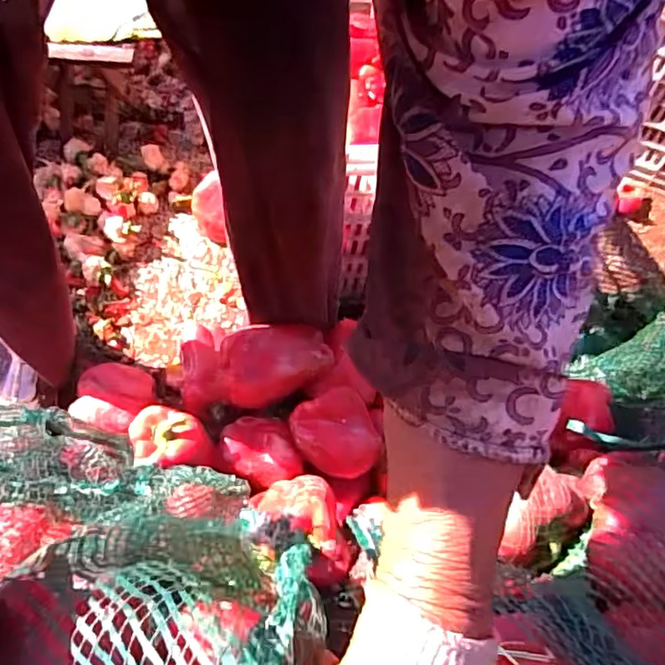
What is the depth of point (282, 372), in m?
0.704
